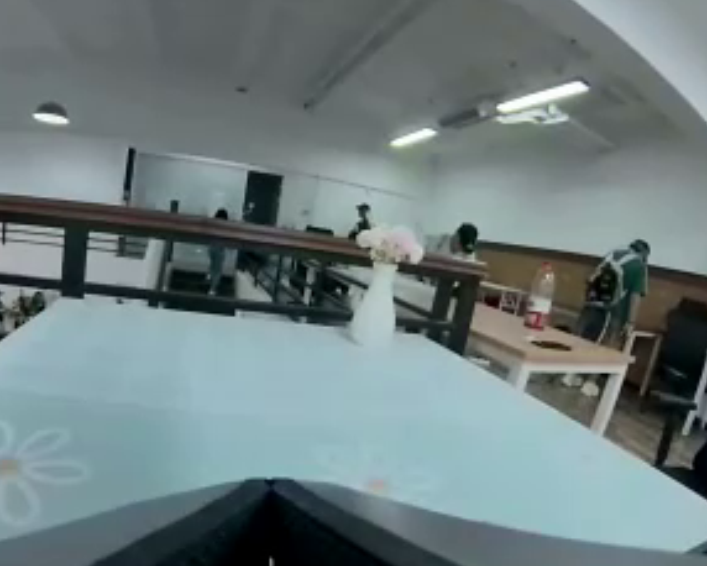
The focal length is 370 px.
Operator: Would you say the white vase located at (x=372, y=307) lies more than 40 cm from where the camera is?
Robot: Yes.
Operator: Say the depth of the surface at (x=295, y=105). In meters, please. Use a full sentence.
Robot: The surface at (x=295, y=105) lies at roughly 5.743 m from the camera.
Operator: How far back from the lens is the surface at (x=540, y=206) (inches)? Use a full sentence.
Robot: Seen from the camera, the surface at (x=540, y=206) lies at a depth of 203.6 in.
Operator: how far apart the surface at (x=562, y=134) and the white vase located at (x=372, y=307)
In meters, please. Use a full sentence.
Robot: distance from the surface at (x=562, y=134) to the white vase located at (x=372, y=307) is roughly 5.274 m
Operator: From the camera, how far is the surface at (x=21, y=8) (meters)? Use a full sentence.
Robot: The camera is separated from the surface at (x=21, y=8) by 2.842 m.
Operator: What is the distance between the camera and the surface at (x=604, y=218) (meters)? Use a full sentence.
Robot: From the viewpoint of this photo, the surface at (x=604, y=218) is 4.414 m away.
